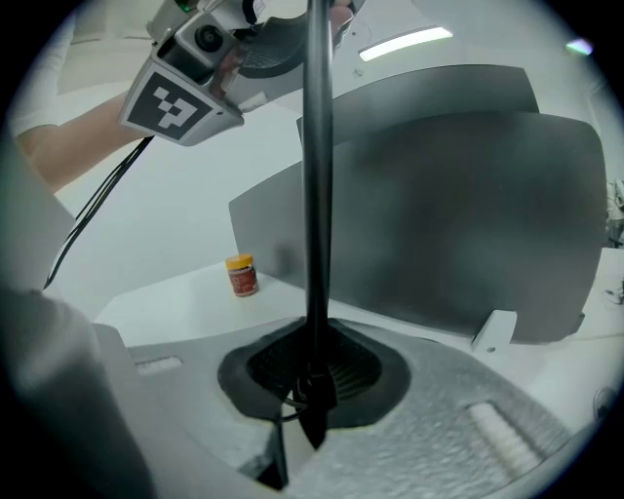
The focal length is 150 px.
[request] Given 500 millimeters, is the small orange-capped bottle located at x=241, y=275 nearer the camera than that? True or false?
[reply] true
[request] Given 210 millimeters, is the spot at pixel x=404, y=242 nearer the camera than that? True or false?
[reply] true
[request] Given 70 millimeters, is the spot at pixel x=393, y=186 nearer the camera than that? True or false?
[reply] false
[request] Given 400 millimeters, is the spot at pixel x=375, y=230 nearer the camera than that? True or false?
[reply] true
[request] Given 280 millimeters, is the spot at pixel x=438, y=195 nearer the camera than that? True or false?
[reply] true
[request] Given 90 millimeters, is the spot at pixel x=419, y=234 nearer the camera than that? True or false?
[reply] false
